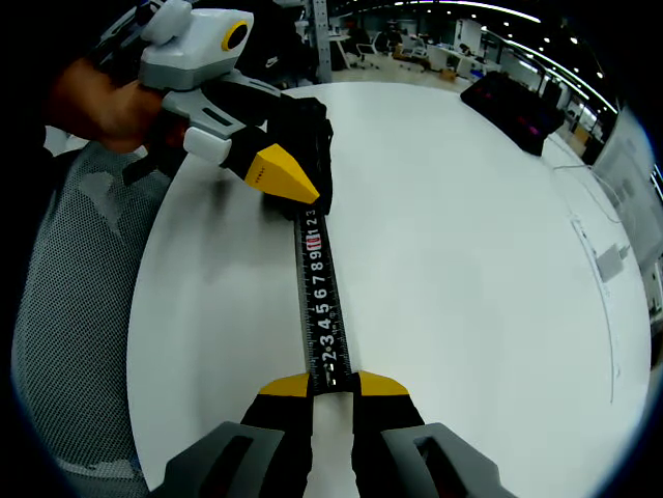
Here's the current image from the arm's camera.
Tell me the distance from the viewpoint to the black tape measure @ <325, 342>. About 114 mm.
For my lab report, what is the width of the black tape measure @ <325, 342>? About 22 mm.
